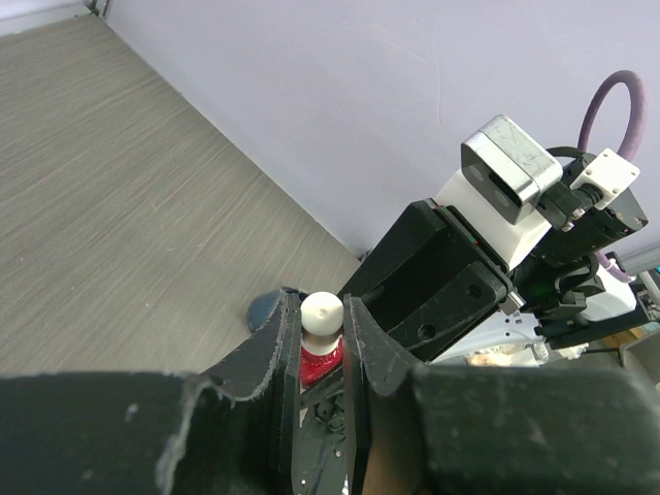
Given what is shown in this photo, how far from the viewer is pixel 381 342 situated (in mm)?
94

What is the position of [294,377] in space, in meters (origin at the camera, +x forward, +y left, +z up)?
(0.085, 0.008, -0.027)

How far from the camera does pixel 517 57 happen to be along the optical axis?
600 millimetres

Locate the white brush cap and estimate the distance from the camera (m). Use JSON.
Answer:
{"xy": [321, 307], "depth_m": 0.131}

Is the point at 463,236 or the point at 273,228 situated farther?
the point at 273,228

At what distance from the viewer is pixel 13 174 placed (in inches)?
20.32

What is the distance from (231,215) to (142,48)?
387 mm

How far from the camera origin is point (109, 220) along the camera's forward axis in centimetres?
57.0

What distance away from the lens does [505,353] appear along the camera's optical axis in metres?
0.955

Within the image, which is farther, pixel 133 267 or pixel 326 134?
pixel 326 134

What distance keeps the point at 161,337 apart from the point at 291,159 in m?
0.448

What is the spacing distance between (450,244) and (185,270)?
483mm

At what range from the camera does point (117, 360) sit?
497 mm

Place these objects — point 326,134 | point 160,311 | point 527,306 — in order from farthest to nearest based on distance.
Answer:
point 326,134
point 160,311
point 527,306

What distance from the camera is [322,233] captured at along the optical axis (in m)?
0.850

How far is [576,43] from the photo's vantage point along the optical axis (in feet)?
1.859

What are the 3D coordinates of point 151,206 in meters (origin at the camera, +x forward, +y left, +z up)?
(0.622, 0.278, 0.066)

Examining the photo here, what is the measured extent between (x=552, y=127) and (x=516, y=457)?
73.4cm
